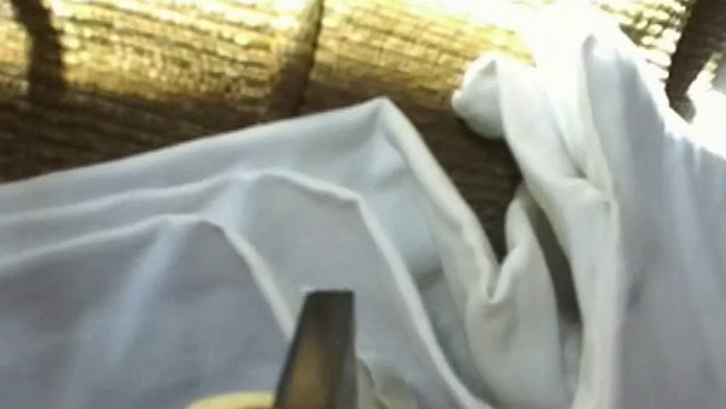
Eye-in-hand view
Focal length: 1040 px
### Let me know how far beyond the spot at pixel 88,307 the spot at pixel 527,62 sits along the viewing direction.
1: 15 mm 2: 30 mm
2

### Let me know how far beyond the spot at pixel 157,54 the spot at pixel 718,205 sits along the viewing direction.
1: 24 mm 2: 74 mm 3: 42 mm
2

### What depth would a depth sensor at the camera report for the spot at pixel 624,244?
1: 97 mm 2: 188 mm 3: 365 mm 4: 708 mm
2

### Depth of the spot at pixel 181,207 from the viewer?
1: 662 mm 2: 355 mm 3: 102 mm 4: 190 mm
4

### Tell me the distance from the camera to the spot at pixel 164,319.
1: 194 mm 2: 374 mm
1

### For the log: distance between the spot at pixel 164,319 and the spot at pixel 157,54?
1: 48 mm 2: 73 mm 3: 109 mm 4: 165 mm
1

### I'm wondering how far the spot at pixel 181,207 is from the spot at pixel 88,307.
1: 7 mm 2: 25 mm 3: 13 mm 4: 4 mm
2

